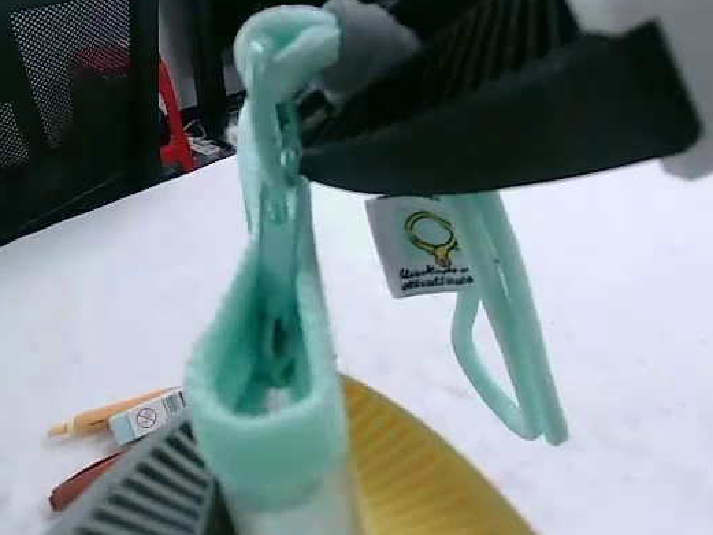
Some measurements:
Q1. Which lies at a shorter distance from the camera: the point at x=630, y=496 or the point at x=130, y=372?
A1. the point at x=630, y=496

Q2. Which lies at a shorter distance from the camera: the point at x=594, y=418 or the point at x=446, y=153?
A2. the point at x=446, y=153

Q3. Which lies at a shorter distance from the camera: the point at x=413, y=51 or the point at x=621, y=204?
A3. the point at x=413, y=51

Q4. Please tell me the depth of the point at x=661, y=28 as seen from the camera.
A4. 66 millimeters

